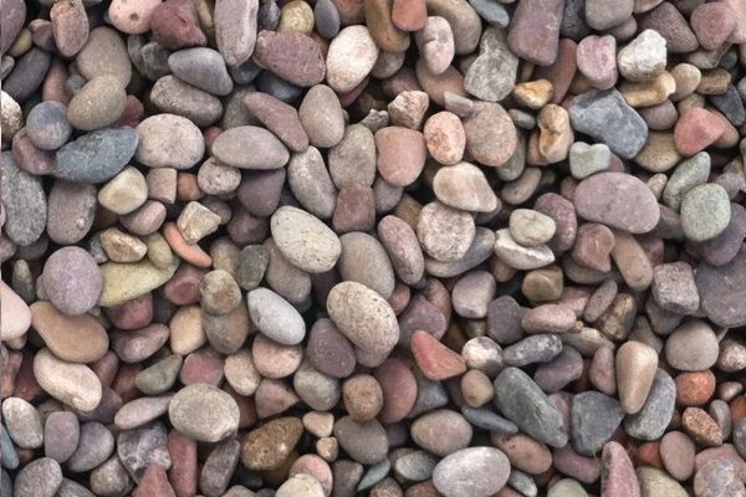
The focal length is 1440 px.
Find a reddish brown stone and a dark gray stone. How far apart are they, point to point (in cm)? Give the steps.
Reddish brown stone: pixel (396, 389), depth: about 58.4 cm
Dark gray stone: pixel (96, 155), depth: about 56.5 cm
Offset across the image: about 15.1 cm
Depth offset = 58.4 - 56.5 = 1.9 cm
Total distance = sqrt(offset across the image^2 + depth offset^2) = sqrt(15.1^2 + 1.9^2) = 15.2 cm
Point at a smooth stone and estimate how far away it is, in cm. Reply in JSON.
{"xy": [617, 201], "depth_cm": 58.9}
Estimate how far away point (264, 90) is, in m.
0.60
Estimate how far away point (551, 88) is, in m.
0.60
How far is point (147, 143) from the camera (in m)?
0.58
